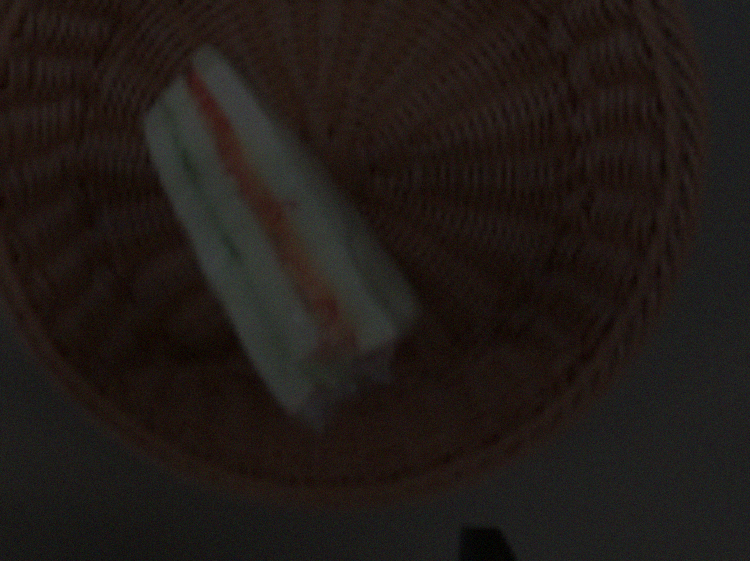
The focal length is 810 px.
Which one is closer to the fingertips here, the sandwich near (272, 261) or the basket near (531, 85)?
the sandwich
